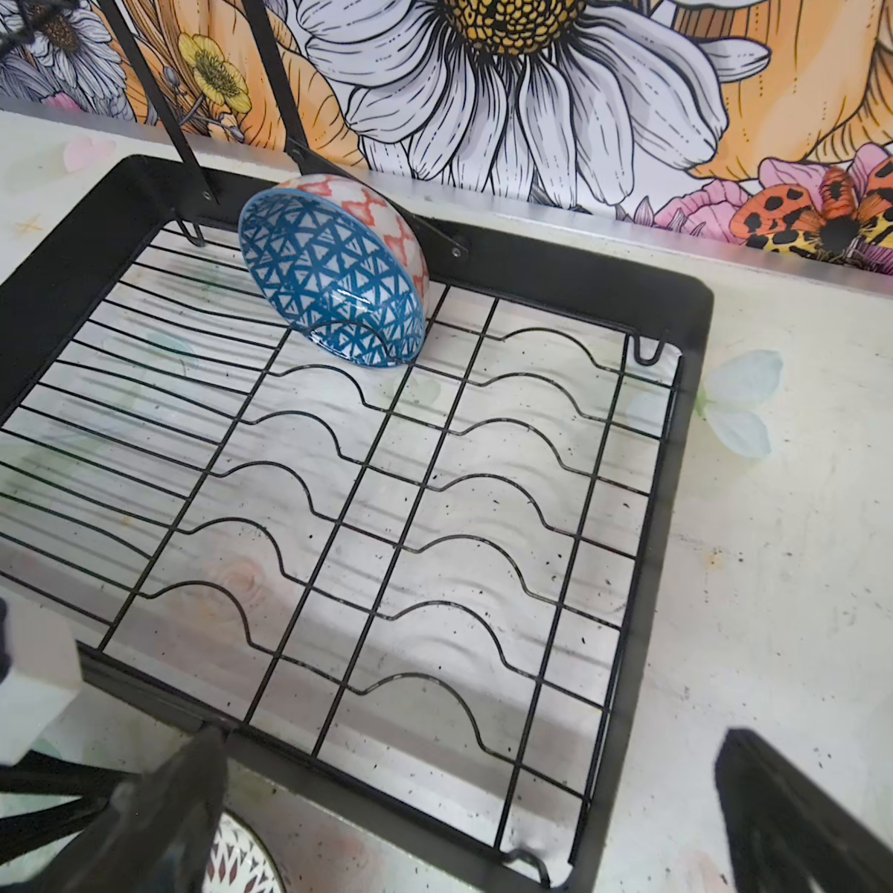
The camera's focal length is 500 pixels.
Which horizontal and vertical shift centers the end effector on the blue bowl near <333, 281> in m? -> 0.090 meters left, 0.044 meters up
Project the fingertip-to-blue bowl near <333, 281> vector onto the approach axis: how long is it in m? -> Roughly 0.293 meters
